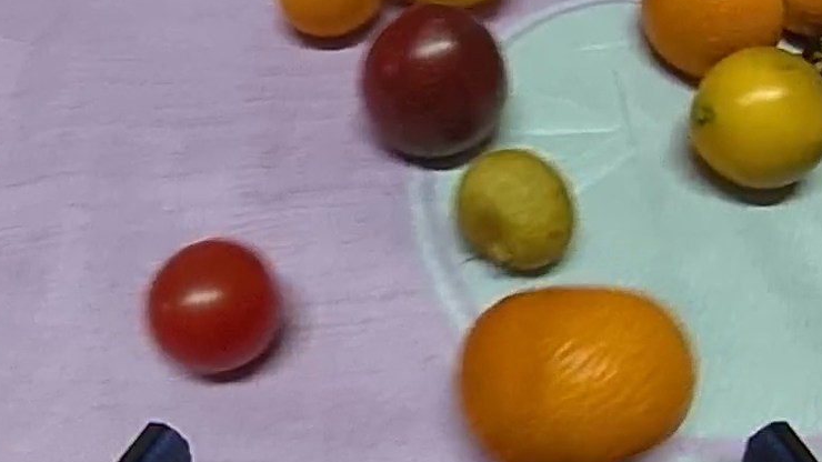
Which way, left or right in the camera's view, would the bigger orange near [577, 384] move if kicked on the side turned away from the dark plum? Left.
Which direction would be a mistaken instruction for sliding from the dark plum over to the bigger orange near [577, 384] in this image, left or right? Left.
